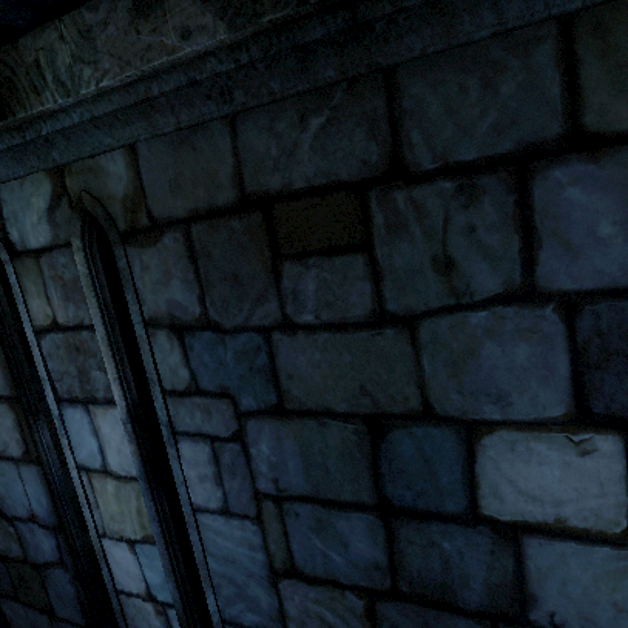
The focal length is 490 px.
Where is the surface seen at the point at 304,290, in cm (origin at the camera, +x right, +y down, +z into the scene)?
(-2, -9, 210)

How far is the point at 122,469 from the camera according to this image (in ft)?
10.2

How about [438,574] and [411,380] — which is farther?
[438,574]

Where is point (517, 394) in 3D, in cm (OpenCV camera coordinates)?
(74, 29, 169)

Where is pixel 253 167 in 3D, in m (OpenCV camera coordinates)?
(-0.22, -0.59, 2.10)

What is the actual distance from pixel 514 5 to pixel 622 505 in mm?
1663

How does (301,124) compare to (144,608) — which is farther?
(144,608)

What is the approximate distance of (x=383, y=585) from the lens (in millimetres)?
2228

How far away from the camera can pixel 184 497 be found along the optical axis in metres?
2.84

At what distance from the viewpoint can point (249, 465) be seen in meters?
2.53

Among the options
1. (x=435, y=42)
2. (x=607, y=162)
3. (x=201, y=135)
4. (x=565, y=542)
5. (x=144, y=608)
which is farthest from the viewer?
(x=144, y=608)

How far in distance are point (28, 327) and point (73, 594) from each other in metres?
2.09

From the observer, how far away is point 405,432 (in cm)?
197

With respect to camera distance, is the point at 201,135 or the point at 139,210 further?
the point at 139,210

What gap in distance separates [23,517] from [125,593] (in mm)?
1050

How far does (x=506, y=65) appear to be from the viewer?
4.91 feet

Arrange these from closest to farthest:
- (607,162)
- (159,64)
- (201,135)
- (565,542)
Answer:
(607,162) < (565,542) < (159,64) < (201,135)

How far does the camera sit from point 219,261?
2.32 meters

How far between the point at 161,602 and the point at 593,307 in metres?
3.19

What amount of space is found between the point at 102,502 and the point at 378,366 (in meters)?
2.30

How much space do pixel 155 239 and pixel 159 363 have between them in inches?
25.2

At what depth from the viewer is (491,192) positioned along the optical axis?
5.23 feet

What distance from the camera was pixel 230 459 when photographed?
2.59 m
